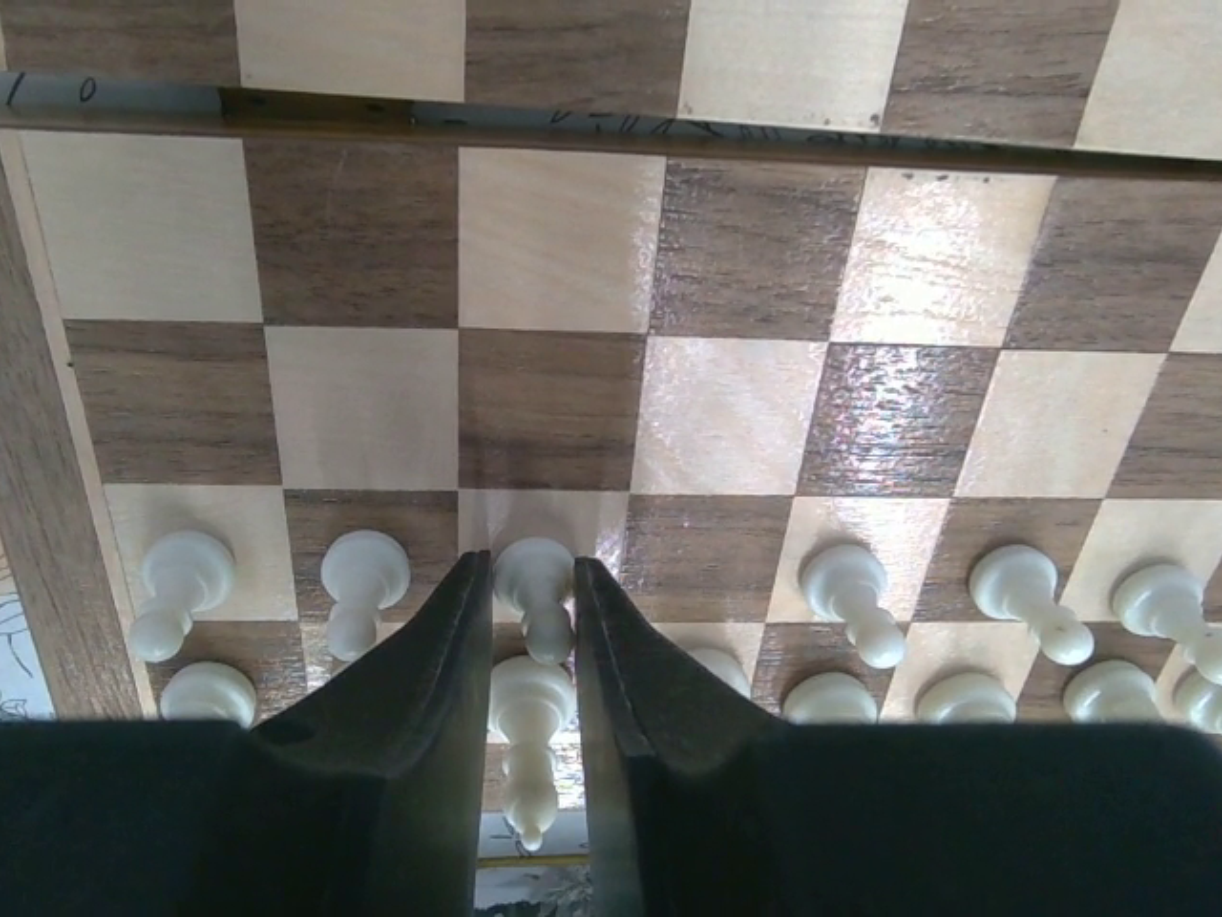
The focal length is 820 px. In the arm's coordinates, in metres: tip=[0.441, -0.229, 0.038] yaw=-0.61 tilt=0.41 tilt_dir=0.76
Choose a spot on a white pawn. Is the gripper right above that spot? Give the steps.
White pawn: at (537, 608)
Spot straight below the gripper: (536, 569)
Offset right in the image ≈ 0.000 m
Offset up in the image ≈ -0.006 m
Image right, in the arm's axes = (cos(yaw), sin(yaw)) = (cos(-0.61), sin(-0.61)) = (0.820, -0.573)
Image up, in the arm's axes = (-sin(yaw), cos(yaw)) = (0.573, 0.820)
Move = offset right × image right + offset up × image up = 0.000 × (0.820, -0.573) + (-0.006) × (0.573, 0.820) = (-0.003, -0.005) m
Target = tip + move = (0.441, -0.229) + (-0.003, -0.005) = (0.438, -0.234) m
Distance to move = √((-0.003)² + (-0.005)²) = 0.006 m
Lined up (within 0.02 m)? 0.006 < 0.02, so yes
